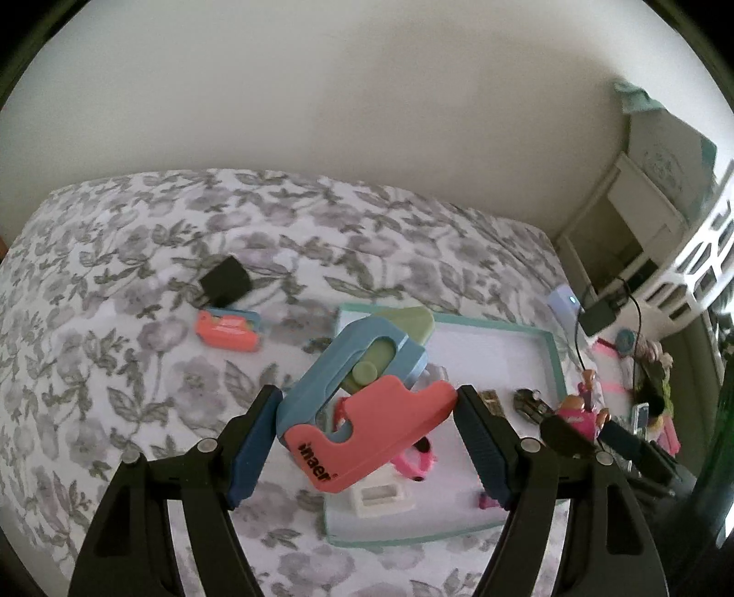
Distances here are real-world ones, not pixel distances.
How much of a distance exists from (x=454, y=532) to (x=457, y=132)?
583 millimetres

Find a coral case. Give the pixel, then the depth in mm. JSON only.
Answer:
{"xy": [227, 329], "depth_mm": 258}

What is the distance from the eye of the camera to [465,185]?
0.500 metres

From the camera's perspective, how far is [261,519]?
19.2cm

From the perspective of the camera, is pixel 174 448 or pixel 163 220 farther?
pixel 163 220

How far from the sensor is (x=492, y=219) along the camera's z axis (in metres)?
0.496

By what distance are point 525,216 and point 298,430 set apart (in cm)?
65.6

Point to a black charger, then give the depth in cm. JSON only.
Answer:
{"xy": [225, 280], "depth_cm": 27.9}

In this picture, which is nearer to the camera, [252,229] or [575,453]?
[575,453]

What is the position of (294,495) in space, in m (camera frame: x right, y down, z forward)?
(-0.064, 0.162, 0.212)

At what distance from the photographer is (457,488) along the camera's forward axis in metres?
0.238

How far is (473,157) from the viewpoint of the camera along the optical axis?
44.8 centimetres

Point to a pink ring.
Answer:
[415,459]

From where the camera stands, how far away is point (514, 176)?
0.470 m

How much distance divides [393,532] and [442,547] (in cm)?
5.7

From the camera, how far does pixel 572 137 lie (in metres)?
0.367

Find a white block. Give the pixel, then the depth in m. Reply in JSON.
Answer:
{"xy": [379, 494], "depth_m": 0.208}

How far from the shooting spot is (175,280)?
0.954 feet

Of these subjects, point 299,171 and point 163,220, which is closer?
point 163,220

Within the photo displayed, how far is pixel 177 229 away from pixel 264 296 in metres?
0.192

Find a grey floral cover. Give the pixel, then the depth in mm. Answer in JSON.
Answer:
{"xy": [138, 257], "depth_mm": 296}

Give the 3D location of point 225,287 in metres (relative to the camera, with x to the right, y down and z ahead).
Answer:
(-0.151, -0.030, 0.275)
